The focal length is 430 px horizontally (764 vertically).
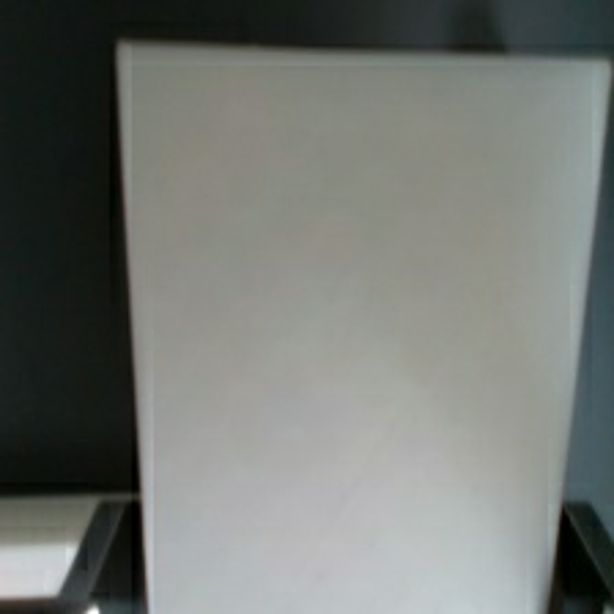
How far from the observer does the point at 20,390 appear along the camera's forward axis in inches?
10.25

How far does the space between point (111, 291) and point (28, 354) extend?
53mm

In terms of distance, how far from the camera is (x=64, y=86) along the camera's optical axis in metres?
0.23

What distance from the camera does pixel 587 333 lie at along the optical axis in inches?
11.04

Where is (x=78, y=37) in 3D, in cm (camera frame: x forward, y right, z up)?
(23.0, -12.4, 7.9)

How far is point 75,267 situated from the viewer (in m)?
0.25

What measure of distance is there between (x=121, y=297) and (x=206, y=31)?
0.330 ft

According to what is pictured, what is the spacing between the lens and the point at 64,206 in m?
0.24

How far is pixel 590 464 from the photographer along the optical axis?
0.983 ft

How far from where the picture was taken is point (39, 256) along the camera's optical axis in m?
0.25

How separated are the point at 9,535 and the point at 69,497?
0.104ft

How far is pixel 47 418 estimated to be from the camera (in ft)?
0.87

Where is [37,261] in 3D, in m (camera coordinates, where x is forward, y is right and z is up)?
(0.248, -0.157, 0.013)

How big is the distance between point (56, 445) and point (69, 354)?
3.6 cm

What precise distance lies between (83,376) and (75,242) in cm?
4.7

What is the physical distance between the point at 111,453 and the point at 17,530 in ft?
0.17

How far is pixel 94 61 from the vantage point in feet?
0.76

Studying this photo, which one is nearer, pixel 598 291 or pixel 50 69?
pixel 50 69

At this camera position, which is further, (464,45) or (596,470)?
(596,470)

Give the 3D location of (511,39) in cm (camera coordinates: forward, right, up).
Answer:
(24.4, 11.2, 8.3)
